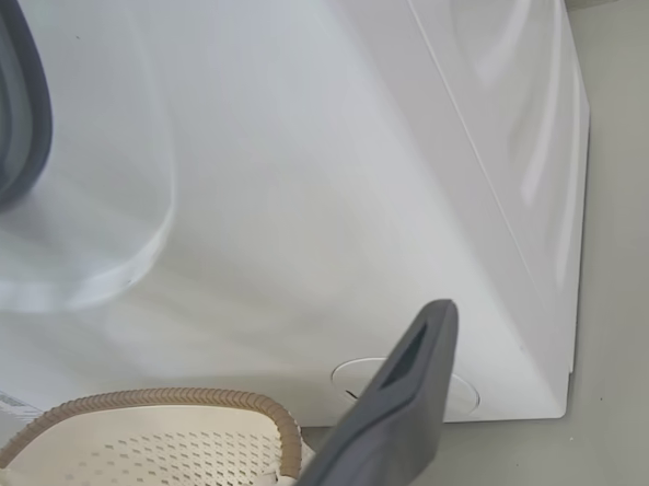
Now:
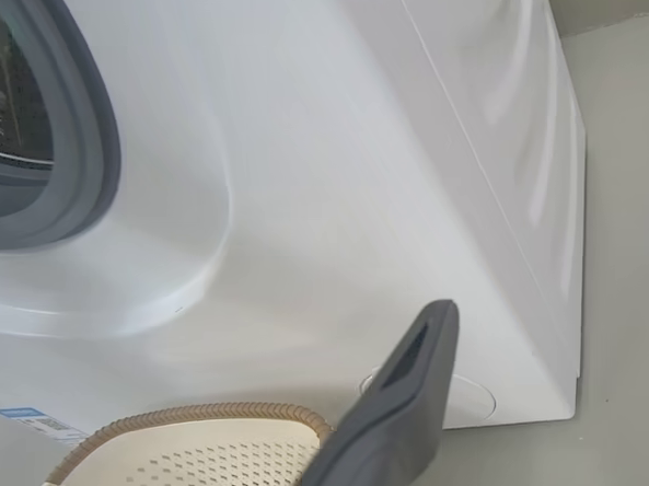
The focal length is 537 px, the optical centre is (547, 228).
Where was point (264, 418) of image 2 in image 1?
[224, 407]
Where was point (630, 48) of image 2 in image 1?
[640, 25]
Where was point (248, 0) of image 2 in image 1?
out of view
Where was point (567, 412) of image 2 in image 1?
[557, 410]
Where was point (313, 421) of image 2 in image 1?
[275, 413]
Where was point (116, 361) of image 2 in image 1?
[65, 338]
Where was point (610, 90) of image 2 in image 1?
[616, 67]
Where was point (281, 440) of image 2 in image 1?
[244, 430]
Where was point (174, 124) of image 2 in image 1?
[107, 69]
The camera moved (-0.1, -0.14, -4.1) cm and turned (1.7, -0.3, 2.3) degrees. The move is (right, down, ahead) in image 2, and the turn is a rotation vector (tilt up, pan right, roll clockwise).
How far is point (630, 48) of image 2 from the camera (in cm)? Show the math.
Same point in image 1: (640, 25)
Lens distortion: small
Without the rotation = (640, 25) rotated by (-1.7, 0.3, -2.3) degrees = (634, 39)
Shift in y = 39 − 48 = -9 px, too small to triangulate
Depth ≈ 86.5 cm
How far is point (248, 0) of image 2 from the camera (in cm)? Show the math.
Same point in image 1: out of view, so can't triangulate
Depth ≈ 20.0 cm
